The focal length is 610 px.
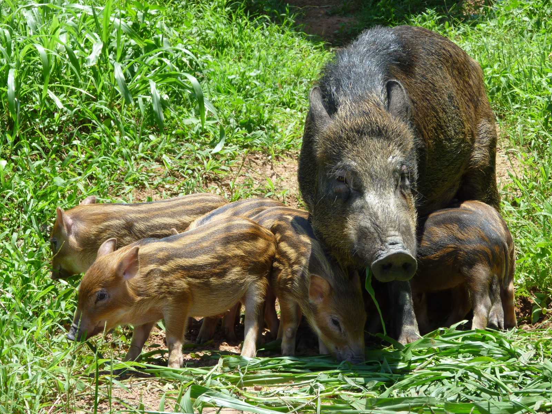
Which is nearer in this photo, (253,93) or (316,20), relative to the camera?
(253,93)

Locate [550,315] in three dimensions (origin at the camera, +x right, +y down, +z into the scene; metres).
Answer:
(1.90, 0.75, 4.19)

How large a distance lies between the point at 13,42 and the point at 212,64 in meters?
2.02

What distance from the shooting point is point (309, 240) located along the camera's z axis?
3881 millimetres

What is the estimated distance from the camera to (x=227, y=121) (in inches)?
232

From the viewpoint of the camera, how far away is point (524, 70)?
6.44 m

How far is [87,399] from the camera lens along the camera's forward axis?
303 cm

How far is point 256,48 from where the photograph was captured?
7204mm

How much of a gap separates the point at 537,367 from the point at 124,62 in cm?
414

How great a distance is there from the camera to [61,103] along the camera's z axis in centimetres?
498

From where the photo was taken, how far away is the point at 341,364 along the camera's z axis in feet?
11.2

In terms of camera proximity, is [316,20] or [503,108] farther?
[316,20]

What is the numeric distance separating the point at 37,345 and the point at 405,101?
2.64m

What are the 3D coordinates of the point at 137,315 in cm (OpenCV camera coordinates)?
(-81, 63, 353)

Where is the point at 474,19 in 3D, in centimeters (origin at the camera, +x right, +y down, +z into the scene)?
(270, -255, 824)

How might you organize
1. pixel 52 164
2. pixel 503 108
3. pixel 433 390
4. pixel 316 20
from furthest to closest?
pixel 316 20, pixel 503 108, pixel 52 164, pixel 433 390

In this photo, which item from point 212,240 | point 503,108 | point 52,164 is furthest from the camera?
point 503,108

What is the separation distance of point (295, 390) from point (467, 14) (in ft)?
22.8

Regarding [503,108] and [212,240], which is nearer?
[212,240]

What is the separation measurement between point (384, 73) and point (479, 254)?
137 cm

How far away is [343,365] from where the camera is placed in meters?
3.45

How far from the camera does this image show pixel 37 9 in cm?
545

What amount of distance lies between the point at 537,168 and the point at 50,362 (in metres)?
4.31
